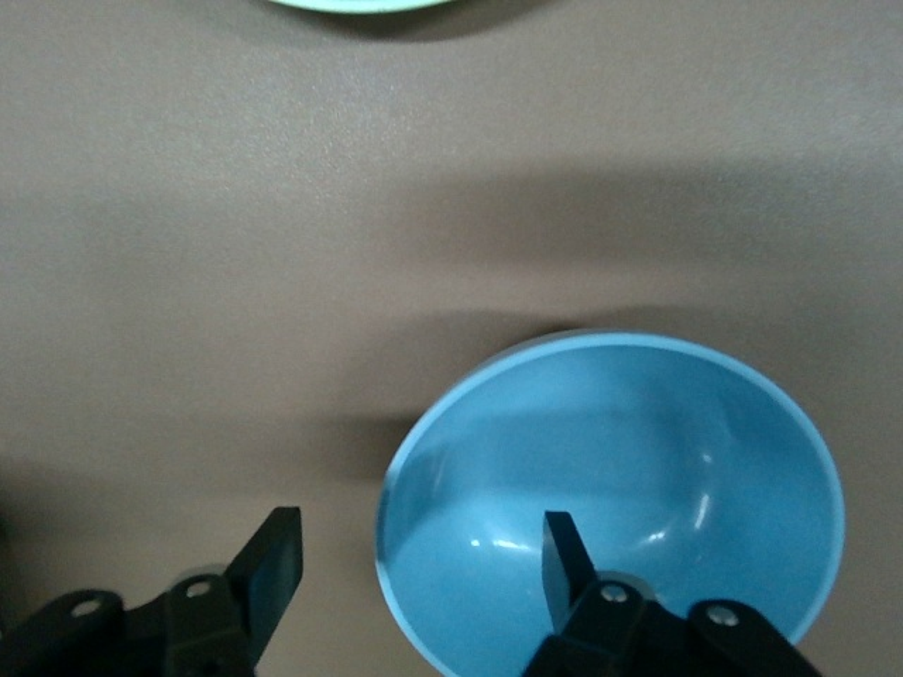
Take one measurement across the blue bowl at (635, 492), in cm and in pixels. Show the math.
Real size ~ 12.9 cm
Edges: (376, 524), (837, 470)
Size in the image = sqrt((837 - 376)**2 + (524 - 470)**2) = 464 px
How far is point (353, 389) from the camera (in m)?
0.208
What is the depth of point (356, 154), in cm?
18.3
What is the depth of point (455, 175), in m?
0.184
